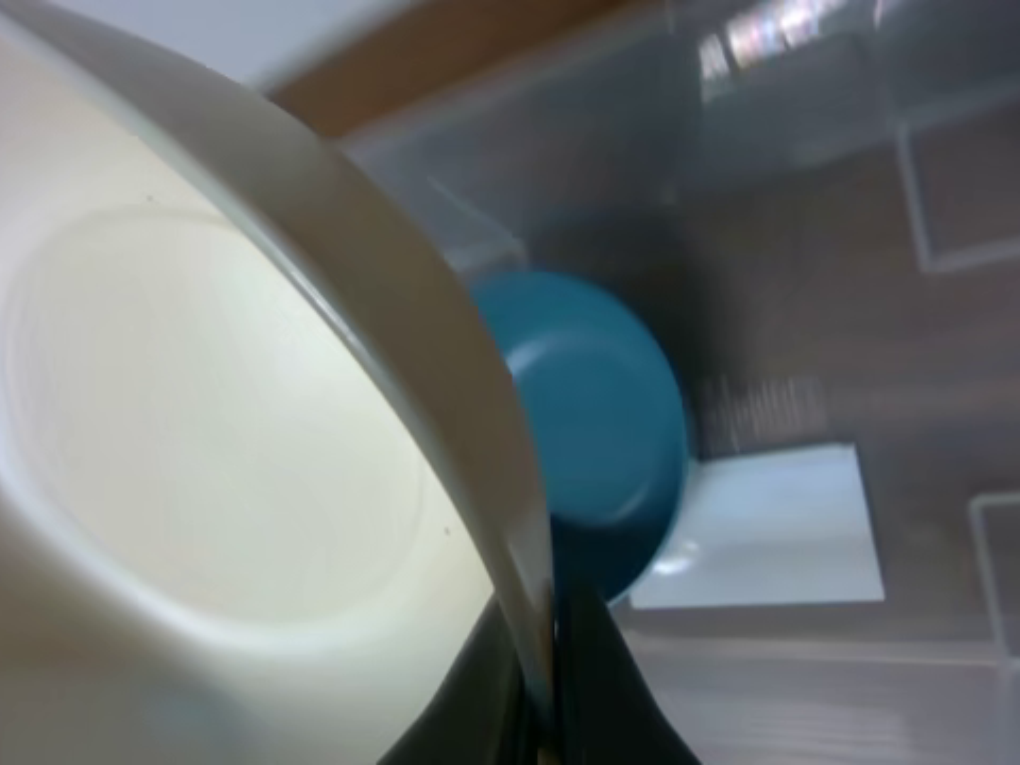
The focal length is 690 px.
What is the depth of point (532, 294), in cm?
38.5
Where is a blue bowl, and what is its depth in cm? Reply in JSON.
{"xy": [585, 360], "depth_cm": 37.9}
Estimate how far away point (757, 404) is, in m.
0.339
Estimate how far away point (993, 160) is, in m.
0.291
